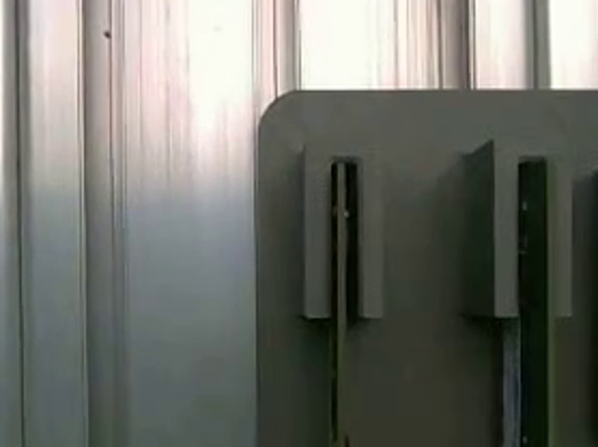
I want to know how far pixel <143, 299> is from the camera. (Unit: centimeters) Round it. 19 cm
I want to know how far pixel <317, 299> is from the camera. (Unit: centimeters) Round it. 16 cm
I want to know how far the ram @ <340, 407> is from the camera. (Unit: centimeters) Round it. 16 cm
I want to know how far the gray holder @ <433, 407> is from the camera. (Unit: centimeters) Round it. 18 cm
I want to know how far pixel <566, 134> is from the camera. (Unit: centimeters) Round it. 19 cm
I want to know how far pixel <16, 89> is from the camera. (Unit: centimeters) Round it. 19 cm
